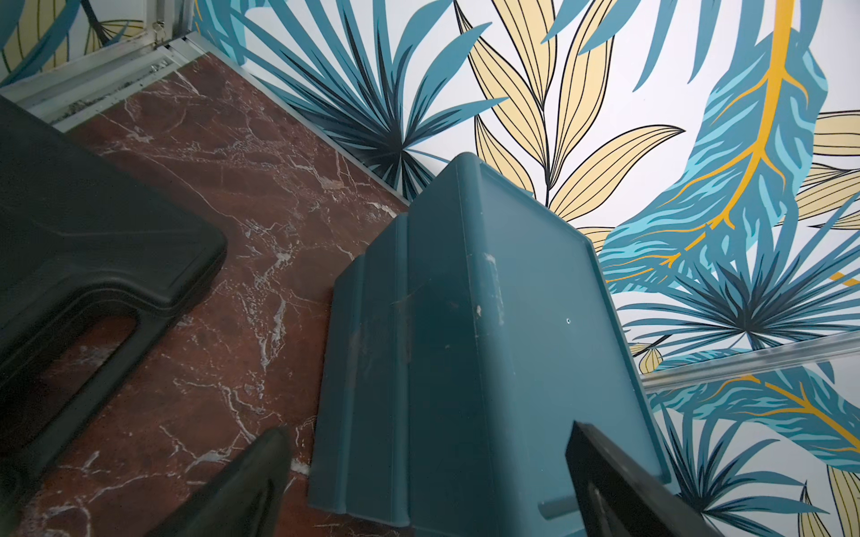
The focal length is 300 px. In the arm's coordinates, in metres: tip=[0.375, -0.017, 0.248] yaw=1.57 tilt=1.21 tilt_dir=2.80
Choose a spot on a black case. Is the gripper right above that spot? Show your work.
Black case: pixel (103, 252)
Where the gripper would land: (237, 470)
Error right in the image ≈ -0.127 m
Error up in the image ≈ 0.104 m
Image right, in the arm's axes = (cos(yaw), sin(yaw)) = (cos(1.57), sin(1.57)) = (0.001, 1.000)
Image up, in the arm's axes = (-sin(yaw), cos(yaw)) = (-1.000, 0.001)
Move = error right · image right + error up · image up = -0.127 · (0.001, 1.000) + 0.104 · (-1.000, 0.001) = (-0.104, -0.127) m
Target = tip + move = (0.375, -0.017) + (-0.104, -0.127) = (0.271, -0.144) m
Distance to move = √((-0.104)² + (-0.127)²) = 0.164 m
Lined up (within 0.02 m)? 0.164 ≥ 0.02, so no
